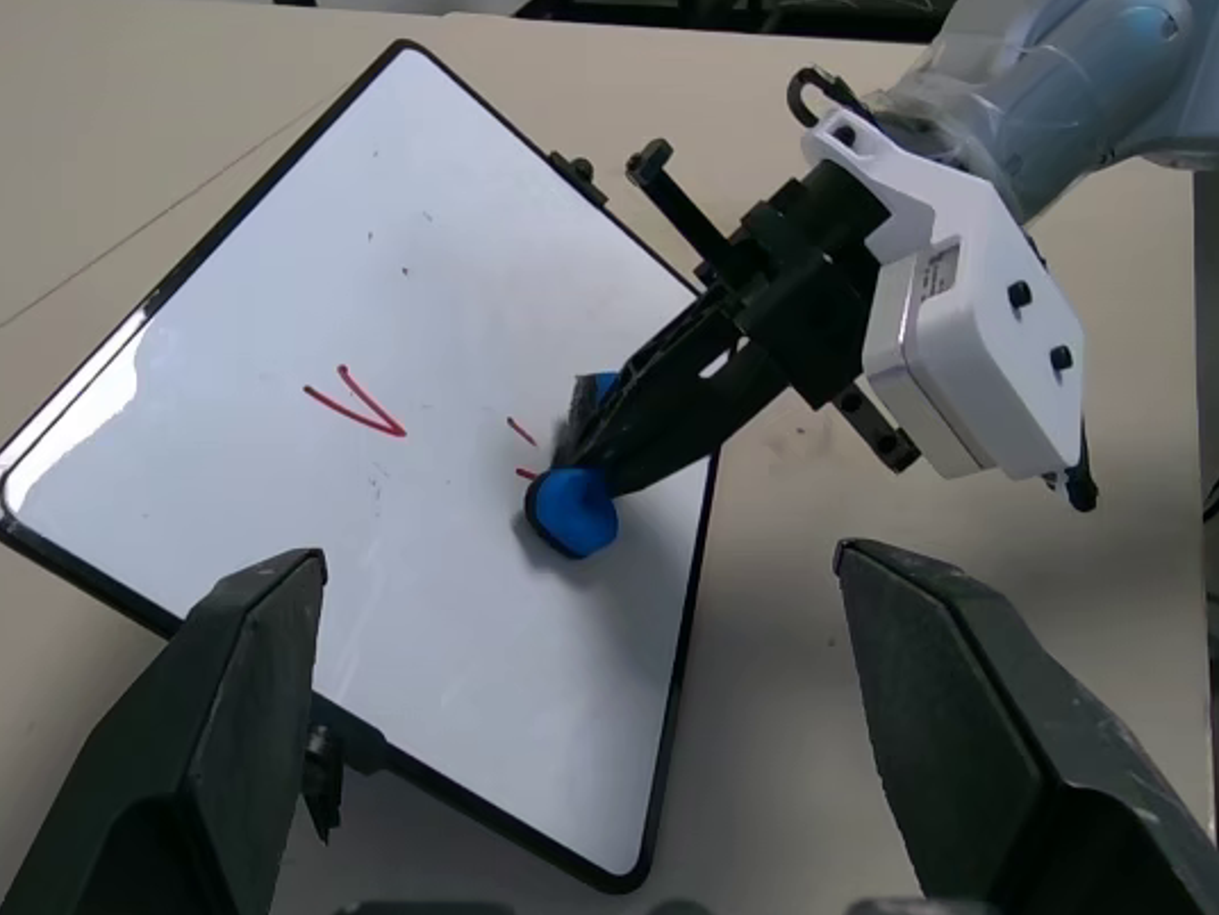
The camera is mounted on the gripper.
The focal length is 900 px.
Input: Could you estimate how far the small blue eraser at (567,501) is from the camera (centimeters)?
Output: Around 29.5 cm
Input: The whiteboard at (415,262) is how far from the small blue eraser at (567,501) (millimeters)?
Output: Around 105 mm
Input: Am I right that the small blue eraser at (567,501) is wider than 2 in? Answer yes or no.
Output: No
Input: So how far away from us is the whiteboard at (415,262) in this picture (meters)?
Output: Around 0.321 m
